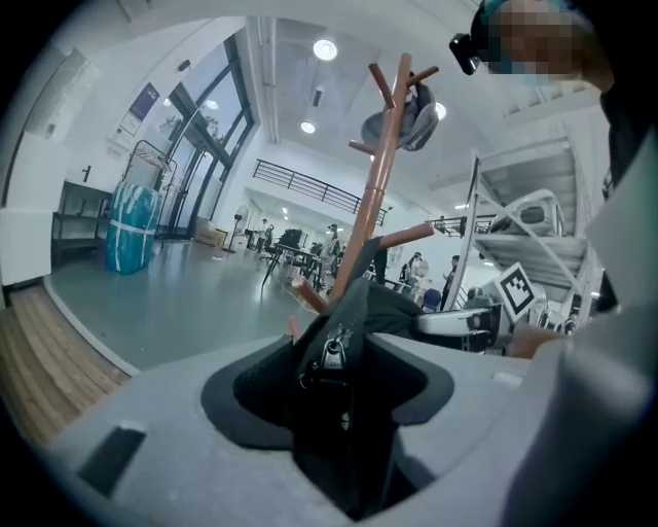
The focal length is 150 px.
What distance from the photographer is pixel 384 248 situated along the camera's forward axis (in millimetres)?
172

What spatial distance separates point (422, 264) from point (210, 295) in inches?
185.68

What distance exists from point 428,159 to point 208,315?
6.849 m

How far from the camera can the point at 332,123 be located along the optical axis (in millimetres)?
4226

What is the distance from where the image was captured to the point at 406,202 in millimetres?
6526

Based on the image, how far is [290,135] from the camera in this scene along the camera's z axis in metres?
5.103

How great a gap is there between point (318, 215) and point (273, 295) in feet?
15.373

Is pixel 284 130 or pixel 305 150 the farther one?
pixel 305 150

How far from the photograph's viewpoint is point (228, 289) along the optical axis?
6.191 ft

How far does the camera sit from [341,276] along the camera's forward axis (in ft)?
0.777

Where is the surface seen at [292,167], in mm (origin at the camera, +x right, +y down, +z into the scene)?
(-1450, -3740, 5620)

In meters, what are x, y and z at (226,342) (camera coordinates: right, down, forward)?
(-0.798, 0.642, 1.009)

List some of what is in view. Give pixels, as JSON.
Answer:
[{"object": "backpack", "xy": [340, 340]}]

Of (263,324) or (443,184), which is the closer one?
(263,324)

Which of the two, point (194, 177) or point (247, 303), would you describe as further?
point (194, 177)

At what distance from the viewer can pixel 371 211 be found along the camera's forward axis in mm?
233

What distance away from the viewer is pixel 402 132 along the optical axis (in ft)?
0.746

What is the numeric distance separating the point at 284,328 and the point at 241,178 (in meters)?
5.413
